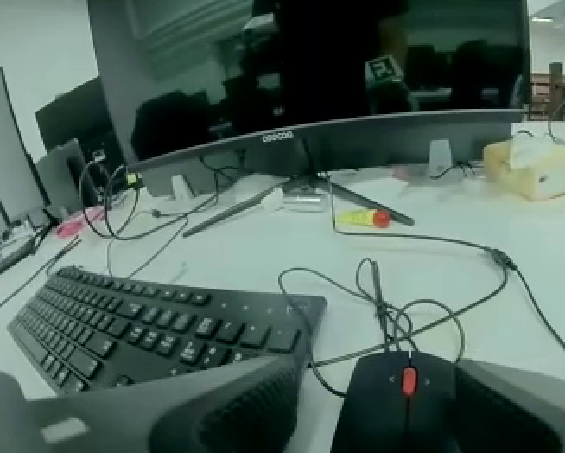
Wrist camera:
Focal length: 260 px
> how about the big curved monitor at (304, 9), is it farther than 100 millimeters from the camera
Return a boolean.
true
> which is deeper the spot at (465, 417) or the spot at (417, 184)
the spot at (417, 184)
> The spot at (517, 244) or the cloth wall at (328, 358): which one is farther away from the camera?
not in view
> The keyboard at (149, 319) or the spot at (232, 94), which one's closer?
the keyboard at (149, 319)
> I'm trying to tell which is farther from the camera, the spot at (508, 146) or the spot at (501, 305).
the spot at (508, 146)
